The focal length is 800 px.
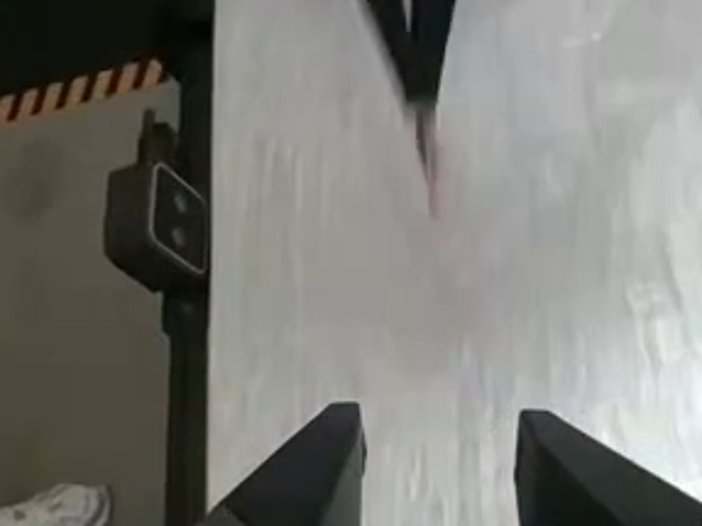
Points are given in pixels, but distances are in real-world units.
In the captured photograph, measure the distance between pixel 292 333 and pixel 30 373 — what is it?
123.5cm

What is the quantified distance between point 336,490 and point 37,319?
1.533 m

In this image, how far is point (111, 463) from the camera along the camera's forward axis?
130.1 cm

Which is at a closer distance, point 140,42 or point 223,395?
point 223,395

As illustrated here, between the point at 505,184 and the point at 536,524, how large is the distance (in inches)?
10.62

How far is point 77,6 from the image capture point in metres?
1.895

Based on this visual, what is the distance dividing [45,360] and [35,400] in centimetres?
7.4

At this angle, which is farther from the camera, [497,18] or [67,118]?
[67,118]

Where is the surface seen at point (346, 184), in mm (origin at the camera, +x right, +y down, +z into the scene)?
(-2, -36, 376)

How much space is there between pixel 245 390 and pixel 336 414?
25.2 centimetres

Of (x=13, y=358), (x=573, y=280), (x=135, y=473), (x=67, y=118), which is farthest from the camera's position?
(x=67, y=118)

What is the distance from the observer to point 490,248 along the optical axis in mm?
339

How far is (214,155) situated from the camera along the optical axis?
0.409 meters

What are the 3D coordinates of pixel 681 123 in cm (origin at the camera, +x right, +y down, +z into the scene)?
(14.1, -5.9, 33.7)

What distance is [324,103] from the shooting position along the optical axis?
0.402 m

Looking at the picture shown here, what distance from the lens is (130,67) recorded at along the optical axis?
1.735 metres

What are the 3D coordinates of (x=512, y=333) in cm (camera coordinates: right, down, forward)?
(6.5, 2.9, 31.9)

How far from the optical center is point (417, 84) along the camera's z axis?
233 millimetres

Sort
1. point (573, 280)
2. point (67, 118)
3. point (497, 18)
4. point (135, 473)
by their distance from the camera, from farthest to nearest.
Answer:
point (67, 118) > point (135, 473) > point (497, 18) > point (573, 280)

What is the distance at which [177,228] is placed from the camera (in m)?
0.364

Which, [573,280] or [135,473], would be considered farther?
[135,473]

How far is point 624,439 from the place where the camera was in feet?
0.941

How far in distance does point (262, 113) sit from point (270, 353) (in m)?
0.131
